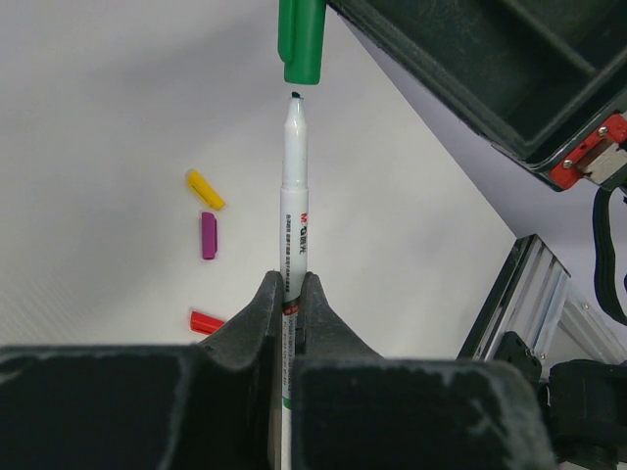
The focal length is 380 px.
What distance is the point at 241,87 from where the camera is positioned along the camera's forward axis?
41.5 cm

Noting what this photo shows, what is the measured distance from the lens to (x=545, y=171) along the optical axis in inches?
3.88

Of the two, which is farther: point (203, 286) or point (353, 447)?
point (203, 286)

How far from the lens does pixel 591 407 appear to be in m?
0.33

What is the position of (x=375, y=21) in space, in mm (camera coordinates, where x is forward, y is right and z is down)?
(97, 16, -55)

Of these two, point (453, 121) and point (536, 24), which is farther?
point (453, 121)

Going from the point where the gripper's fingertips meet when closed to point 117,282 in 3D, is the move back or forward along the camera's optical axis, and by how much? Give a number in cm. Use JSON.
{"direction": "forward", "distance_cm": 14.6}

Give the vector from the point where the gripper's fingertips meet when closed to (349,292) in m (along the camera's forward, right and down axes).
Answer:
(0.250, 0.037, 0.038)

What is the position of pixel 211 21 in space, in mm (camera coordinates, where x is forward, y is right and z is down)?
(424, -113, -242)

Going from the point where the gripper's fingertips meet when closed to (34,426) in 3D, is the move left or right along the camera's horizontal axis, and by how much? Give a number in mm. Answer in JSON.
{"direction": "left", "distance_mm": 24}

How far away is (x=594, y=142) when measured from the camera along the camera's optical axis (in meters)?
0.09

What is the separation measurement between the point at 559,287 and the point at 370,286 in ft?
1.19

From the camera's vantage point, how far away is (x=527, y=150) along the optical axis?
99 millimetres

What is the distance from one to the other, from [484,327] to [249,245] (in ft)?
1.06

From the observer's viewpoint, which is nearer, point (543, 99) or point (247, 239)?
point (543, 99)

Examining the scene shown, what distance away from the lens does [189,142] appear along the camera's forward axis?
1.194 feet

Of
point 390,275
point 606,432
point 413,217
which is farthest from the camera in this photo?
point 413,217

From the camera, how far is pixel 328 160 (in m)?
0.44

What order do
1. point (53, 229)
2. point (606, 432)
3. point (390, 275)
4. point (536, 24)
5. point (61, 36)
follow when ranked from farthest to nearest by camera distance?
point (390, 275), point (61, 36), point (606, 432), point (53, 229), point (536, 24)

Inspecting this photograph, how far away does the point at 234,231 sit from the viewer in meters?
0.36

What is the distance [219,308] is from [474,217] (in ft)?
1.29

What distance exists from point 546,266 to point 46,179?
25.56 inches

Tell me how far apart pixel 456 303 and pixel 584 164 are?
408 mm

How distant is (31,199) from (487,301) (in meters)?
0.51

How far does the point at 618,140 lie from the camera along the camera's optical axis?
92 millimetres

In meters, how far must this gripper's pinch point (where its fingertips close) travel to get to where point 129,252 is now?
0.22

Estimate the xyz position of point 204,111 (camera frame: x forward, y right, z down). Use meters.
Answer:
(0.383, -0.108, -0.127)
